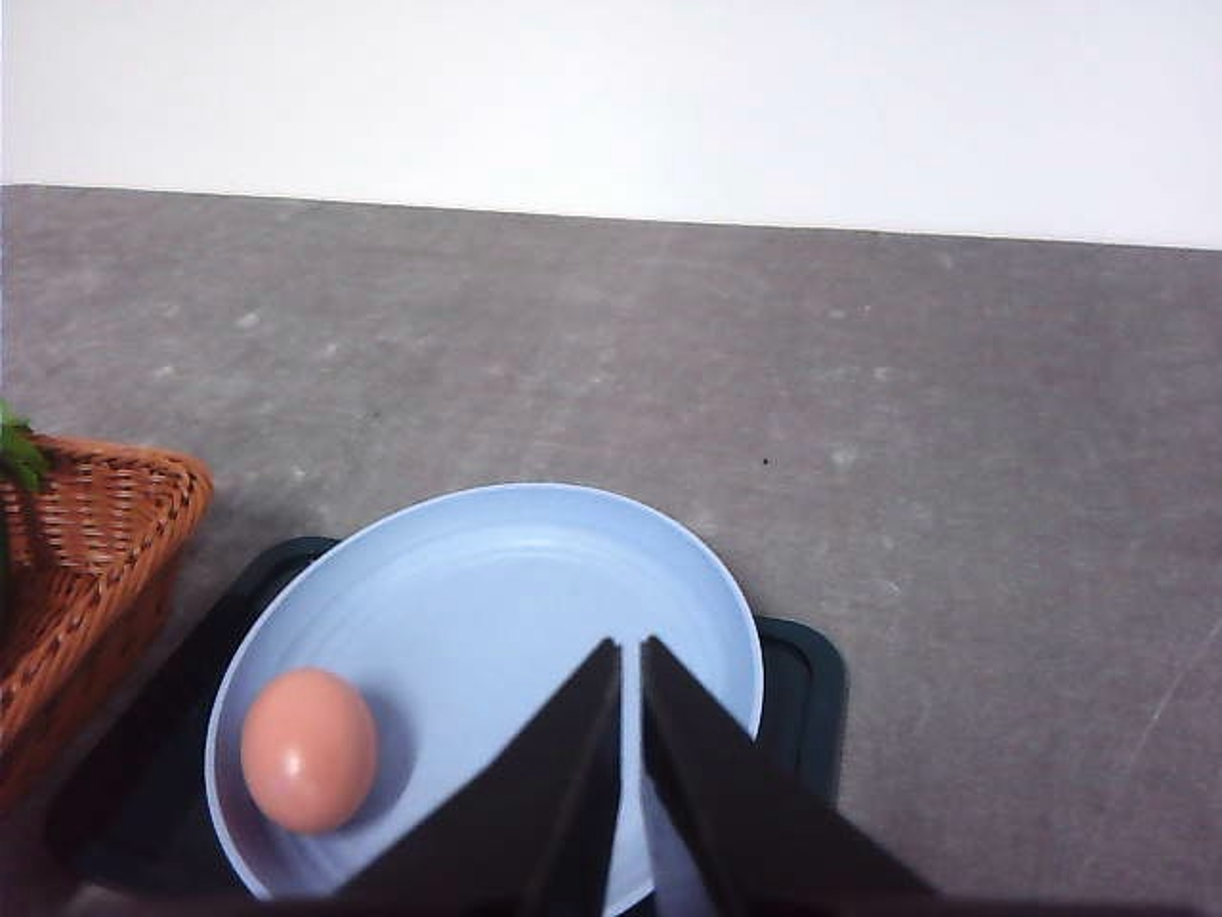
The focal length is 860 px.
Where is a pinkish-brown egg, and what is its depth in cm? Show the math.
Location: (308, 730)
Edge pixels: (309, 669), (309, 831)
Span in pixels = 831 - 669 = 162 px
Physical span ~ 5.3 cm
Distance = focal length * physical span / span in pixels = 860 * 5.3 / 162 = 28.1 cm
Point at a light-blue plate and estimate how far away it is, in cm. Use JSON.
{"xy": [455, 610], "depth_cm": 36.6}
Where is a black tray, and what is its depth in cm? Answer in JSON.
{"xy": [128, 826], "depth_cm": 30.6}
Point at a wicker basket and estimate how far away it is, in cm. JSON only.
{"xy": [96, 543], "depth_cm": 40.1}
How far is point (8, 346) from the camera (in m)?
0.590
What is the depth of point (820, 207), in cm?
65.8
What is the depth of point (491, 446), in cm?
47.4
